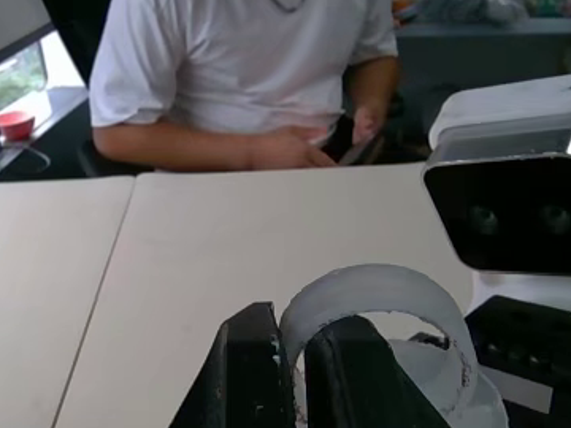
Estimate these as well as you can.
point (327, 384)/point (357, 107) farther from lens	Point (357, 107)
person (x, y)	(233, 26)
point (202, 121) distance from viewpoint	104.1 centimetres
